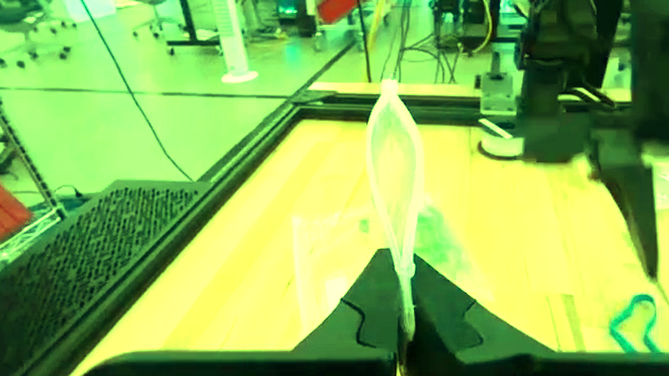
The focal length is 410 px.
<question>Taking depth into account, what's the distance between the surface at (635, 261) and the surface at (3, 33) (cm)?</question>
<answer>Somewhere around 542.0 centimetres.</answer>
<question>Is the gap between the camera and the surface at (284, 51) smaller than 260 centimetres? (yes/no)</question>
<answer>No</answer>
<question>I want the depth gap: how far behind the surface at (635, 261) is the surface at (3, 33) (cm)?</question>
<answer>The surface at (3, 33) sits 384.2 centimetres further back.</answer>
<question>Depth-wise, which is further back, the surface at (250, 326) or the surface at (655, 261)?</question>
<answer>That would be the surface at (250, 326).</answer>
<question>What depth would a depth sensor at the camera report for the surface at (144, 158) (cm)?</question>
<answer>Roughly 228.4 centimetres.</answer>
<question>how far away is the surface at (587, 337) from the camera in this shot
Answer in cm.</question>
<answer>Looks like 27.7 centimetres.</answer>
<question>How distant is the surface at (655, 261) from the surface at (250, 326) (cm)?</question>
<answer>Straight line: 28.5 centimetres.</answer>
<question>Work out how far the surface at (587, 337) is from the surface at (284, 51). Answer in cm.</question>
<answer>I'd say 401.8 centimetres.</answer>
